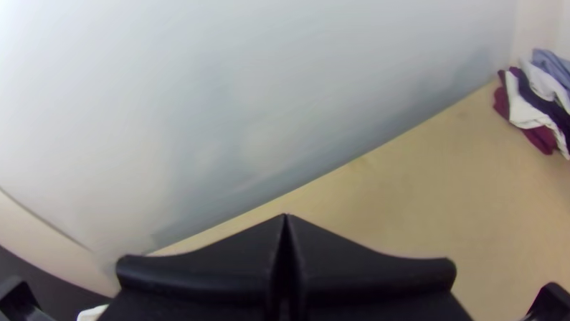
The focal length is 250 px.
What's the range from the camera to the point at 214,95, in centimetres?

The point at 214,95 sits about 46.1 cm away.

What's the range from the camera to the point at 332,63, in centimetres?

The point at 332,63 sits about 49.3 cm away.

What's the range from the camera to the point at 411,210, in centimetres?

The point at 411,210 sits about 42.2 cm away.

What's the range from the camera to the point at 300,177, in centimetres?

The point at 300,177 sits about 71.8 cm away.

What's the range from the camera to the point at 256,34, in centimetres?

The point at 256,34 sits about 40.2 cm away.

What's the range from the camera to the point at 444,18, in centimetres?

The point at 444,18 sits about 47.1 cm away.

